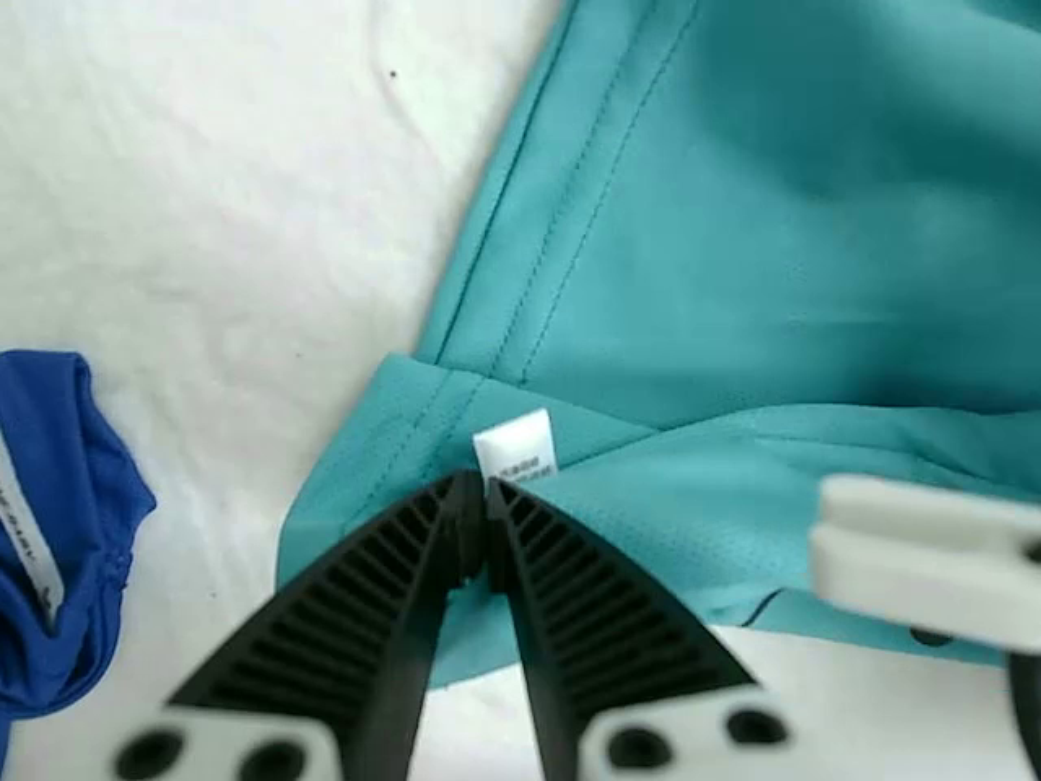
* **depth to the small white label seen at (516, 448):** 158mm
* **width across the small white label seen at (516, 448):** 17mm
* **viewer distance to the blue shirt seen at (65, 521):** 166mm
* **distance the blue shirt seen at (65, 521) to the small white label seen at (516, 448):** 103mm
